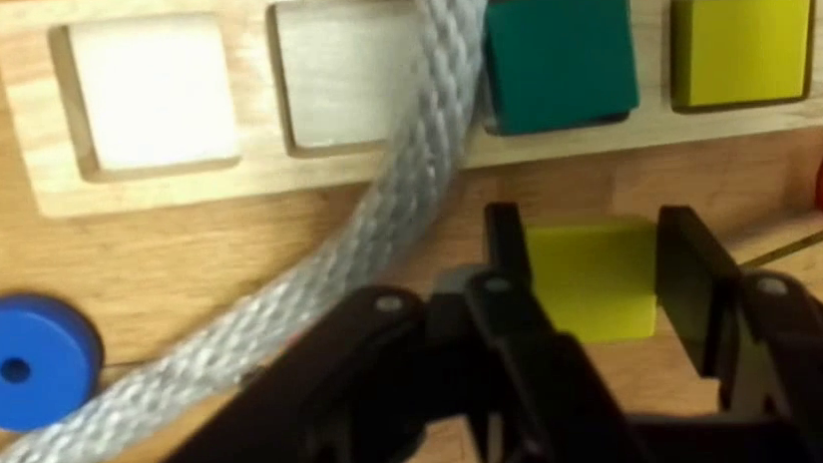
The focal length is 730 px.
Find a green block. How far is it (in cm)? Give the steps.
Location: (561, 46)
Opposite edges: (488, 65), (632, 45)
Size in pixels = √((632 − 488)² + (65 − 45)²) = 145 px
True size ≈ 3.5 cm
Depth = focal length × true size / size in pixels = 730 × 3.5 / 145 = 17.6 cm
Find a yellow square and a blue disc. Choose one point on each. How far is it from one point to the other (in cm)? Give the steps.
Yellow square: at (738, 39), depth ≈ 18.6 cm
Blue disc: at (20, 350), depth ≈ 19.4 cm
Difference across the image ≈ 20.4 cm
Depth difference = 19.4 − 18.6 = 0.8 cm
Straight-line distance = √(difference across the image² + depth difference²) = √(20.4² + 0.8²) = 20.4 cm
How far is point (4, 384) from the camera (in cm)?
19.6
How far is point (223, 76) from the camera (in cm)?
18.4
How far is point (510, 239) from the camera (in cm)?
14.6
